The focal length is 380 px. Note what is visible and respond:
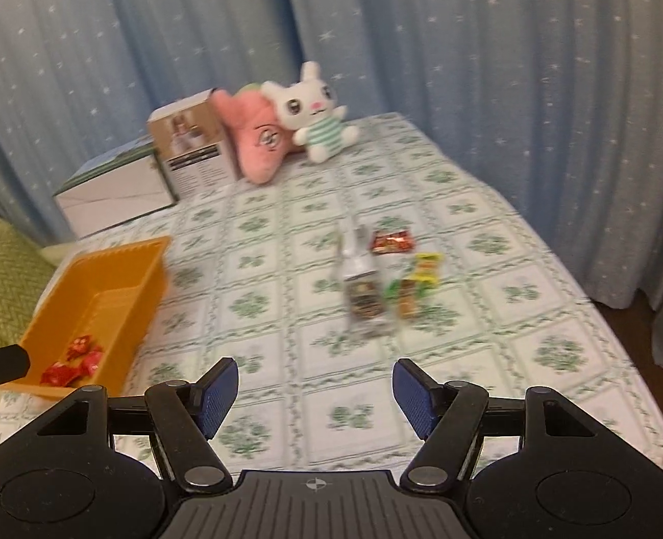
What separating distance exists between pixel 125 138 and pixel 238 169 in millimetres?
517

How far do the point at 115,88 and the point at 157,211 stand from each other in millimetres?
490

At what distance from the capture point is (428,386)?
0.099 metres

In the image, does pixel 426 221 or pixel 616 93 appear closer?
pixel 426 221

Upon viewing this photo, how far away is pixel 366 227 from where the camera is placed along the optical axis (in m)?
0.505

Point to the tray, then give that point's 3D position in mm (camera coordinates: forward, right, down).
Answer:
(148, 274), at (445, -231, 6)

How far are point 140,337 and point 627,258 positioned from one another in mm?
1343

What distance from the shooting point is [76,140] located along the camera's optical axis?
1001 millimetres

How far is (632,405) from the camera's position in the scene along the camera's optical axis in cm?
24.1

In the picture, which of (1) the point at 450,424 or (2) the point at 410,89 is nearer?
(1) the point at 450,424

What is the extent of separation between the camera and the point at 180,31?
2.561 feet

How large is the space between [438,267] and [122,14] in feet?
3.417

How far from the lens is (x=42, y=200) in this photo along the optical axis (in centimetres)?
117.2

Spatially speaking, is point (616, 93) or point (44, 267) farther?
point (44, 267)

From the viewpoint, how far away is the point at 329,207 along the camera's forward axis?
1.895 feet

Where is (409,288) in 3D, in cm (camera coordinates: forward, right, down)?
(40.3, 8.4, 2.0)

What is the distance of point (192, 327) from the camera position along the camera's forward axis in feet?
1.475

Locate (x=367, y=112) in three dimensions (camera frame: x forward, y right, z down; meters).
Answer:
(0.860, 0.089, -0.376)
